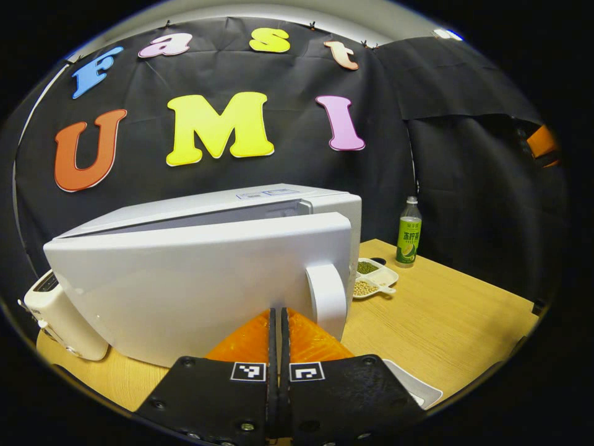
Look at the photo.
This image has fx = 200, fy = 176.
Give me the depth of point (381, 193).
Close to 751mm.
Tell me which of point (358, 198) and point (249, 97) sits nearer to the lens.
Point (358, 198) is closer to the camera.
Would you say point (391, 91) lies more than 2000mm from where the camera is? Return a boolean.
False
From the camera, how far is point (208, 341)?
Depth: 123mm.
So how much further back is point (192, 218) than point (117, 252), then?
Approximately 72mm.
